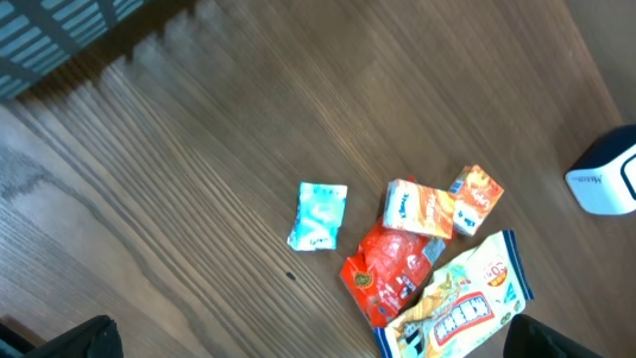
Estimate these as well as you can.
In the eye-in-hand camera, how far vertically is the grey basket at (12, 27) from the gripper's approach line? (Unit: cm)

6.5 up

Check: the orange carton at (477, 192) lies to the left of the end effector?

no

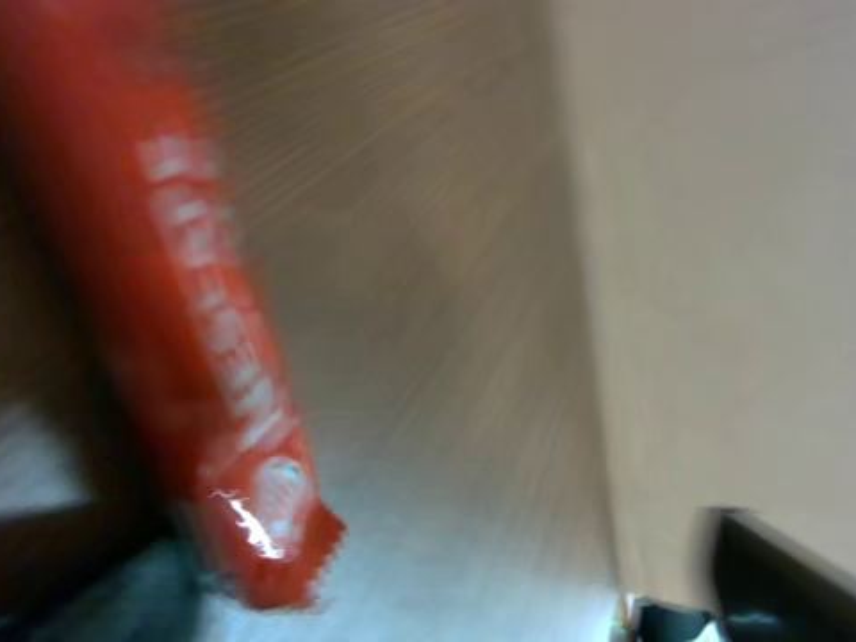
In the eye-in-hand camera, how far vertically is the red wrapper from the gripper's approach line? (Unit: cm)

6.9 up

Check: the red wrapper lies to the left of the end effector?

yes

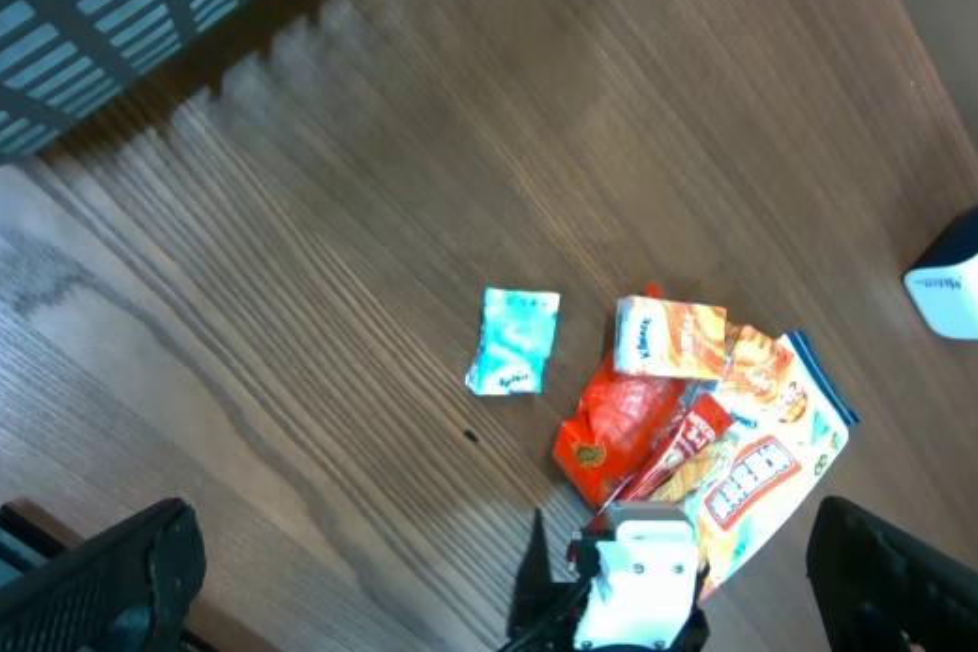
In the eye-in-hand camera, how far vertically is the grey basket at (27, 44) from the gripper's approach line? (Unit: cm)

6.5 up

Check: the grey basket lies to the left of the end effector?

yes

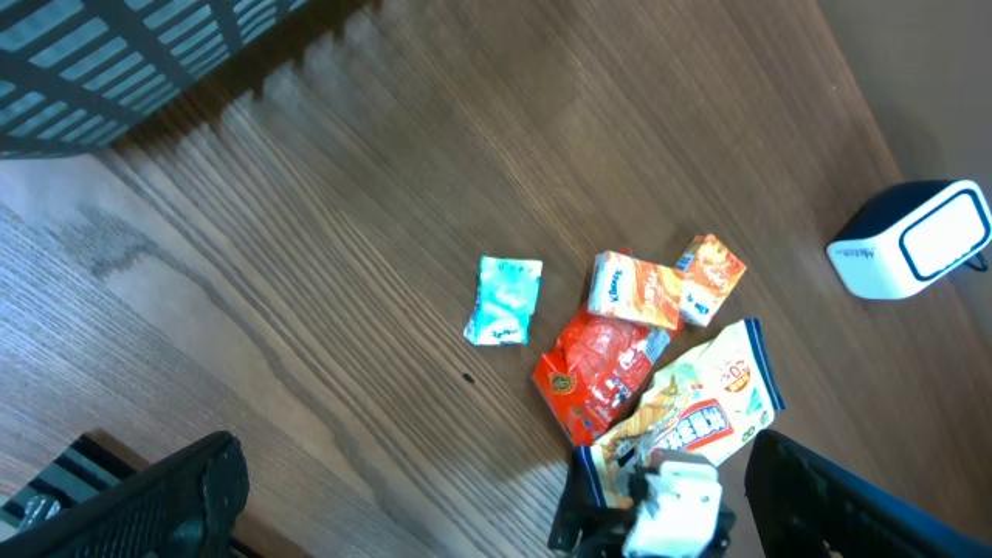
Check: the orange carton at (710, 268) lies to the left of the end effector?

no

